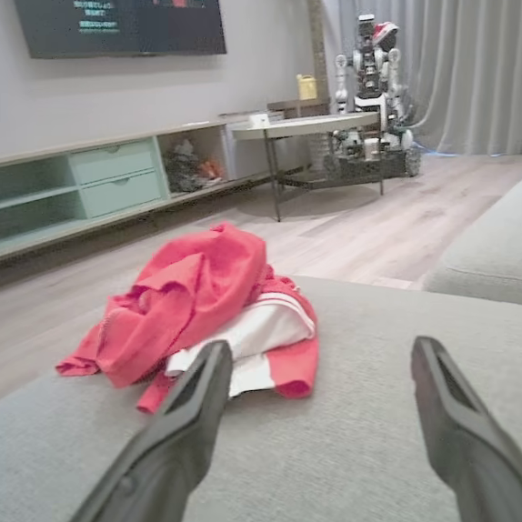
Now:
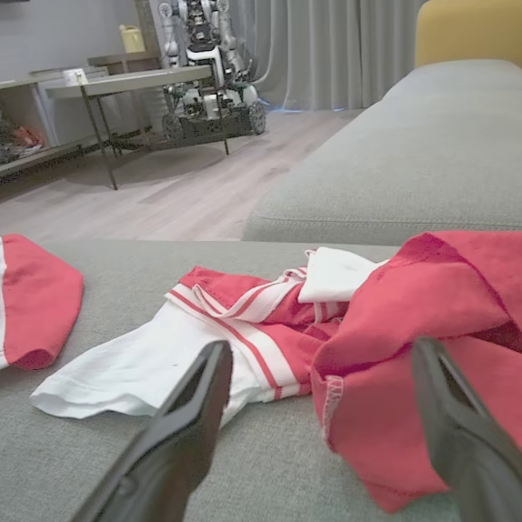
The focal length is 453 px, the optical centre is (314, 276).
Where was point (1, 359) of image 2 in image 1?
[271, 377]
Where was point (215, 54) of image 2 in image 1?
[382, 101]
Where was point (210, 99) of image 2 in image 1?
[371, 142]
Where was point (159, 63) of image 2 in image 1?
[328, 108]
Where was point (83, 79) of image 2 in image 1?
[266, 123]
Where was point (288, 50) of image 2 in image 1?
[449, 97]
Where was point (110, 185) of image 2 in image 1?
[275, 217]
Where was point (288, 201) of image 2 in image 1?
[479, 255]
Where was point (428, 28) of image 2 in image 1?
out of view
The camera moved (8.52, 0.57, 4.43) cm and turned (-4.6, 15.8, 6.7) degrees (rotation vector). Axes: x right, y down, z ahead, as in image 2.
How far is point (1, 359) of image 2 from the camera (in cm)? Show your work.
In image 1: (271, 377)
Lens distortion: too large to triangulate
Estimated depth ≈ 29.3 cm
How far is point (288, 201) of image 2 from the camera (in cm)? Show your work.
In image 1: (479, 255)
Lens distortion: small
Corrected for the turn = (479, 255) rotated by (4.6, -15.8, -6.7) degrees = (343, 209)
Shift in x = 343 - 288 = 55 px
Pixels from centre = 343 - 314 = 29 px
Depth = (focal length * move right - pixels from centre * move ahead) / shift = (453 * 8.52 - 29 * 4.43) / 55 = (3859.56 - 128.47) / 55 = 3731.09 / 55 = 67.8 cm
